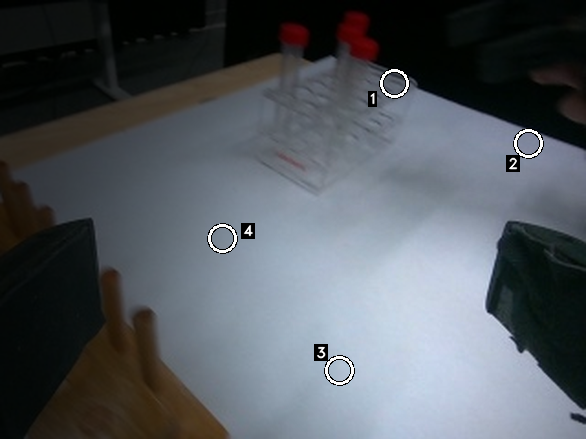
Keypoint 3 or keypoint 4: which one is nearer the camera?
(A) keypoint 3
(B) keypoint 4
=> A
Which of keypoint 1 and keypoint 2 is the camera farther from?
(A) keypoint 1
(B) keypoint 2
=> B
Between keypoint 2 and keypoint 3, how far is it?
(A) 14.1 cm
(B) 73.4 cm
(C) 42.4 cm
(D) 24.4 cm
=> C
